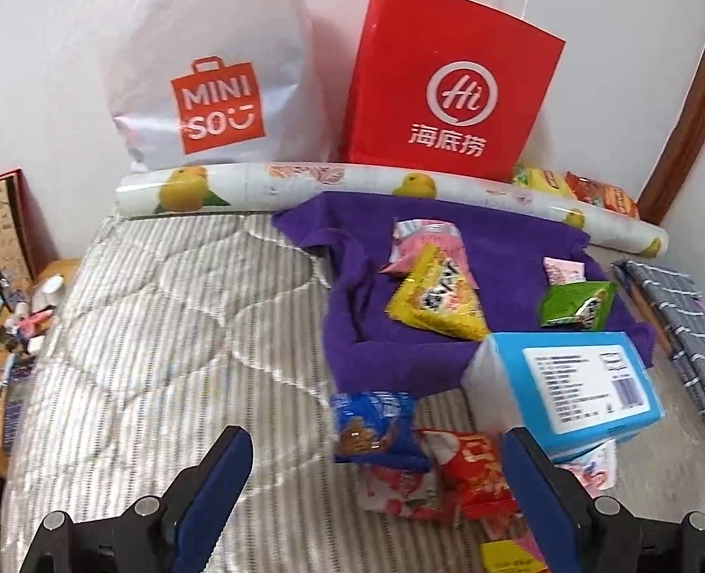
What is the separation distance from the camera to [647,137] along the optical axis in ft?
1.756

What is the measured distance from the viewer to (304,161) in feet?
1.305

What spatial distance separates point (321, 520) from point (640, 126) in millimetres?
841

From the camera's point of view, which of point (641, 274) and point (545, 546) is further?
point (641, 274)

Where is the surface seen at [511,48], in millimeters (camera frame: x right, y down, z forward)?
(173, -284, 325)

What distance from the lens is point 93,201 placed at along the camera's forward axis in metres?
0.501

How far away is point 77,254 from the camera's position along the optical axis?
21.88 inches

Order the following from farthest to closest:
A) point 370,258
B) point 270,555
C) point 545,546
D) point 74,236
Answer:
point 74,236 > point 370,258 > point 270,555 > point 545,546

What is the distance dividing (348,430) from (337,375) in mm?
46

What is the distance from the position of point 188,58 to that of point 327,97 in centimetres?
22.9

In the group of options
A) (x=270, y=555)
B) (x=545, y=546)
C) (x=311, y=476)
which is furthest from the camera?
(x=311, y=476)

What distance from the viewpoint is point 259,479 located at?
0.630 feet

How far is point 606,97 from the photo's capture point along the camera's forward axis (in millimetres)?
484

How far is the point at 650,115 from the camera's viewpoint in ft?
1.635

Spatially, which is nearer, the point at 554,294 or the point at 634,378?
the point at 634,378

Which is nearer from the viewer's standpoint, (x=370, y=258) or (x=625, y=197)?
(x=370, y=258)

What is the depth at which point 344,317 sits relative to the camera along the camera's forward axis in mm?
246

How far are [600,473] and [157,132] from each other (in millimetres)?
514

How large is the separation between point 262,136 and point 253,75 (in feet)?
0.226

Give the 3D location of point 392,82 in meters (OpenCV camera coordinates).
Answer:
(0.040, -0.230, 0.359)

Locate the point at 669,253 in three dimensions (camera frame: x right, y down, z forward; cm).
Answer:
(71.6, -10.5, 59.6)

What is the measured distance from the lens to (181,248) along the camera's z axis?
1.098 feet

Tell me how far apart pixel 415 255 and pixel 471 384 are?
11.7cm
